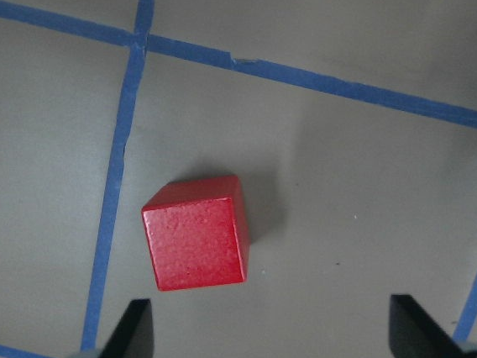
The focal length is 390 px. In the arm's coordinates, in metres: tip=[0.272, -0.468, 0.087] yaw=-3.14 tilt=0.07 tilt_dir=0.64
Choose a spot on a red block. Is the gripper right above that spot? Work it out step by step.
Red block: pixel (196, 223)
Where the gripper would land: (267, 235)
Gap right in the picture: about -0.036 m
Gap up in the picture: about 0.022 m
Picture right, in the arm's axes = (cos(yaw), sin(yaw)) = (cos(-3.14), sin(-3.14)) = (-1.000, -0.002)
Picture up, in the arm's axes = (-sin(yaw), cos(yaw)) = (0.002, -1.000)
Move = gap right * picture right + gap up * picture up = -0.036 * (-1.000, -0.002) + 0.022 * (0.002, -1.000) = (0.036, -0.022) m
Target = tip + move = (0.272, -0.468) + (0.036, -0.022) = (0.308, -0.490) m
Distance to move = sqrt(0.036^2 + (-0.022)^2) = 0.042 m
Lined up (within 0.02 m)? 0.042 >= 0.02, so no
